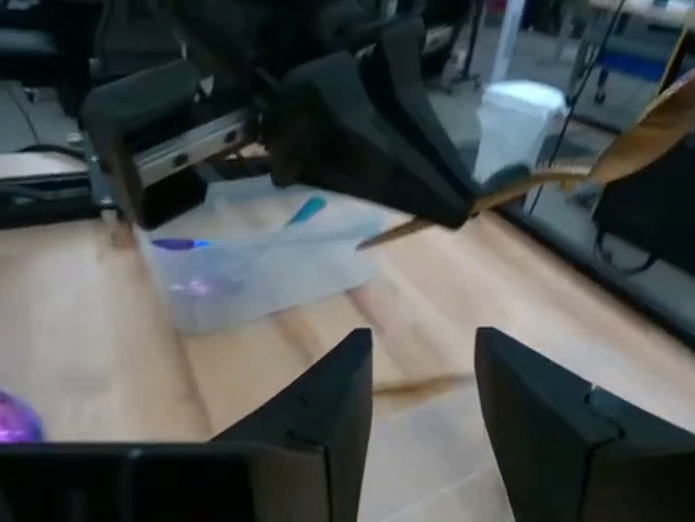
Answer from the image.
[request] Is it the case that point (x=639, y=340) lies farther from the camera than point (x=316, y=425)? Yes or no?
[reply] yes
[request] Is it the case that point (x=687, y=197) lies farther from the camera than point (x=222, y=50)? Yes or no?
[reply] yes
[request] Is it the case that point (x=576, y=437) lies farther from the camera than point (x=215, y=54)? Yes or no?
[reply] no
[request] Judge whether point (x=413, y=287) lies more than 1000 mm away from the camera. Yes or no?
[reply] no
